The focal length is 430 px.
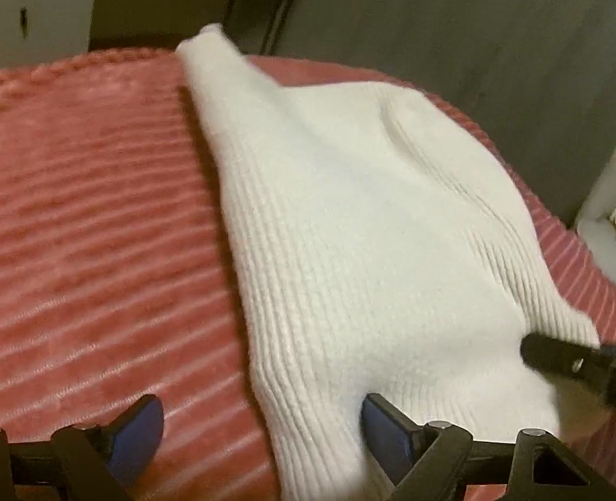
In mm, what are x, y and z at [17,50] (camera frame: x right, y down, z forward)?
(-734, -557, 874)

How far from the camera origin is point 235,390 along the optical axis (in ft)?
0.562

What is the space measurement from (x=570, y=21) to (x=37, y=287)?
1213 millimetres

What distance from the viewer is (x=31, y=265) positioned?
0.172m

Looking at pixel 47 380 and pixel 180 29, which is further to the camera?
pixel 180 29

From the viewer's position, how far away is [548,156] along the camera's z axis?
1.033 meters

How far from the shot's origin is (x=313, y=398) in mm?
146

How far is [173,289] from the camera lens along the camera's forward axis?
193 mm

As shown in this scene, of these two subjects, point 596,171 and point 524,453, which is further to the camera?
point 596,171

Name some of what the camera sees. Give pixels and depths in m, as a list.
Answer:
- plain grey wall (517, 32): 0.963 m

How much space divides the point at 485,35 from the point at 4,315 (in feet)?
4.078

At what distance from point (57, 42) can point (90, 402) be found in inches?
46.18

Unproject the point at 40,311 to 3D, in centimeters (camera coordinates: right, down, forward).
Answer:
(-11.2, 2.3, 15.9)

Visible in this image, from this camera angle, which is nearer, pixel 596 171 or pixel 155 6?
pixel 596 171

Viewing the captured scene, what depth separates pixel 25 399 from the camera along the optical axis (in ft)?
0.438

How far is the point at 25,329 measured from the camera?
0.151 metres

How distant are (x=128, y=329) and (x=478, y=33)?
1.214 m

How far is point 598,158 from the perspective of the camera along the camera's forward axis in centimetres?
93.1
